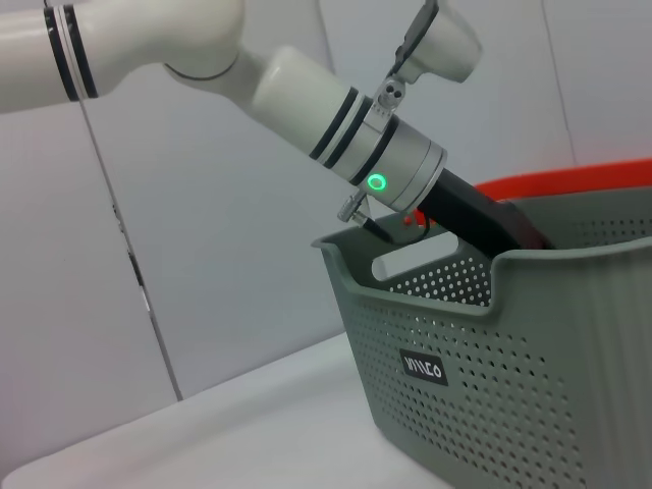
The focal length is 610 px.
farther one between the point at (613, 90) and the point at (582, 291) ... the point at (613, 90)
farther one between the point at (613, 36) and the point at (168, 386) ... the point at (168, 386)
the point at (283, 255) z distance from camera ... 93.0 centimeters
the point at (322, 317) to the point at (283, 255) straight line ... 11.5 centimeters
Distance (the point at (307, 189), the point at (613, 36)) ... 50.0 centimeters
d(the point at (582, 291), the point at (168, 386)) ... 69.2 centimeters
